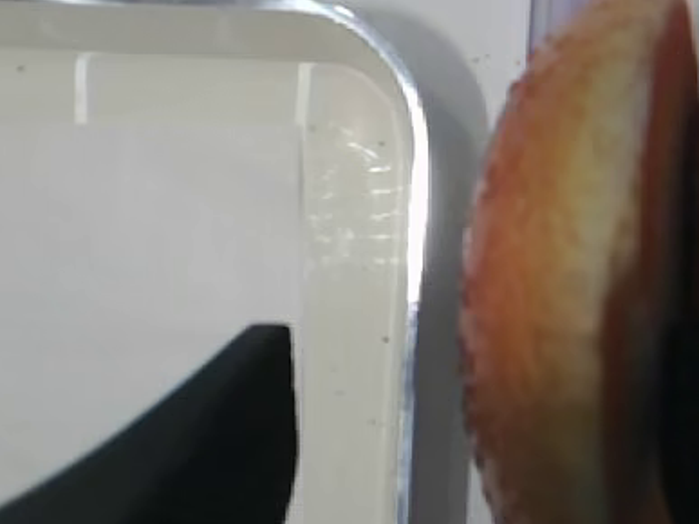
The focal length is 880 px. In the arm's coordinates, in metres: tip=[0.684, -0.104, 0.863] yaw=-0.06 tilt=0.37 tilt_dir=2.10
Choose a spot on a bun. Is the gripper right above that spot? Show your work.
Bun: at (571, 241)
Where the gripper would land: (478, 381)
Error right in the image ≈ 0.015 m
Error up in the image ≈ 0.023 m
Image right, in the arm's axes = (cos(yaw), sin(yaw)) = (cos(-0.06), sin(-0.06)) = (0.998, -0.060)
Image up, in the arm's axes = (-sin(yaw), cos(yaw)) = (0.060, 0.998)
Move = error right × image right + error up × image up = 0.015 × (0.998, -0.060) + 0.023 × (0.060, 0.998) = (0.016, 0.022) m
New position = tip + move = (0.684, -0.104) + (0.016, 0.022) = (0.700, -0.082) m
Length of the move = √(0.016² + 0.022²) = 0.027 m
Lined up (within 0.02 m)? 0.027 ≥ 0.02, so no
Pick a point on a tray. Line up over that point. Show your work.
Tray: at (141, 177)
Where the gripper would land: (478, 381)
Error right in the image ≈ -0.097 m
Error up in the image ≈ 0.023 m
Image right, in the arm's axes = (cos(yaw), sin(yaw)) = (cos(-0.06), sin(-0.06)) = (0.998, -0.060)
Image up, in the arm's axes = (-sin(yaw), cos(yaw)) = (0.060, 0.998)
Move = error right × image right + error up × image up = -0.097 × (0.998, -0.060) + 0.023 × (0.060, 0.998) = (-0.095, 0.029) m
New position = tip + move = (0.684, -0.104) + (-0.095, 0.029) = (0.589, -0.075) m
Length of the move = √((-0.095)² + 0.029²) = 0.099 m
Lined up to begin with (within 0.02 m)? 0.099 ≥ 0.02, so no
